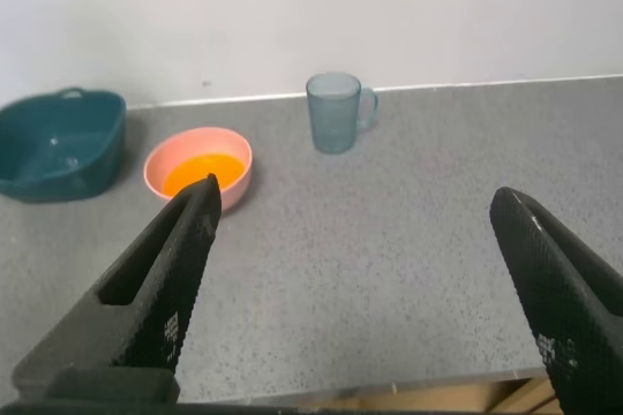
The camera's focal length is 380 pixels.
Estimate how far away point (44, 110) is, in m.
0.631
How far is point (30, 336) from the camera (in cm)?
43.4
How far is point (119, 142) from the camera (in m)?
0.579
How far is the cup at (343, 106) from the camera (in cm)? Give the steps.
Real size ≈ 12.5 cm
Endpoints: (339, 72), (348, 149)
Size in the image = √((348 − 339)² + (149 − 72)²) = 78 px
Depth = focal length × real size / size in the image = 380 × 12.5 / 78 = 60.9 cm
